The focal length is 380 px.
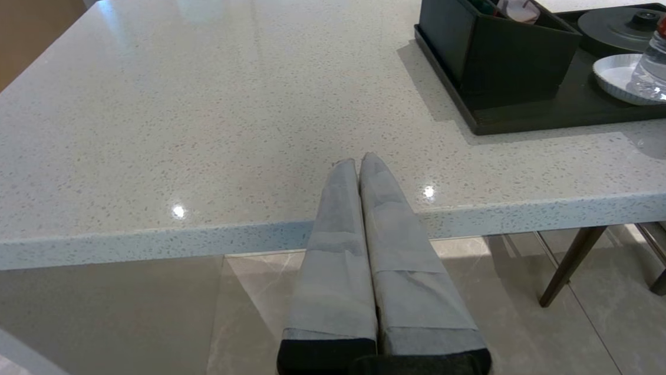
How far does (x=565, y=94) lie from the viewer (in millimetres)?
378

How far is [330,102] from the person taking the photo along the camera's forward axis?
1.263ft

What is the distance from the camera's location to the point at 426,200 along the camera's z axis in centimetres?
28.8

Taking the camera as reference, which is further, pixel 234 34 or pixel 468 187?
pixel 234 34

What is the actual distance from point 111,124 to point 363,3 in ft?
1.209

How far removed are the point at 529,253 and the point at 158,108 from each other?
3.979 feet

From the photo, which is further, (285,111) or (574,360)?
(574,360)

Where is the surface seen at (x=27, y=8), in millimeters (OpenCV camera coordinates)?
(-1273, -746, 1551)

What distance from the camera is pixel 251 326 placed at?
3.596 ft

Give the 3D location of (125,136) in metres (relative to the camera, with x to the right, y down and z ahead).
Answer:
(-0.197, -0.049, 0.355)

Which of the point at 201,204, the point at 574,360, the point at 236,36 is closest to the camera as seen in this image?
the point at 201,204

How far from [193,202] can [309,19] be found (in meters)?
0.332

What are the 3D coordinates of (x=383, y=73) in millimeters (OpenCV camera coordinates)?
(55, -124, 418)

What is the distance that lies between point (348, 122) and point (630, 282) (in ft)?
4.086

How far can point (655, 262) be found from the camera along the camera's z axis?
1.207 m

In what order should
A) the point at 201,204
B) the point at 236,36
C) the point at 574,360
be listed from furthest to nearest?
1. the point at 574,360
2. the point at 236,36
3. the point at 201,204

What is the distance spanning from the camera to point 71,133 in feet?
1.184

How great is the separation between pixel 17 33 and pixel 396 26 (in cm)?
170.9

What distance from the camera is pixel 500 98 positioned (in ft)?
1.225

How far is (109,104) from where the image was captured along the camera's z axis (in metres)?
0.392

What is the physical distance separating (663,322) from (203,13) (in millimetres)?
1388

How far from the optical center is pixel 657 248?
1.192 meters

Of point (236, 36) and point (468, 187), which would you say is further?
point (236, 36)
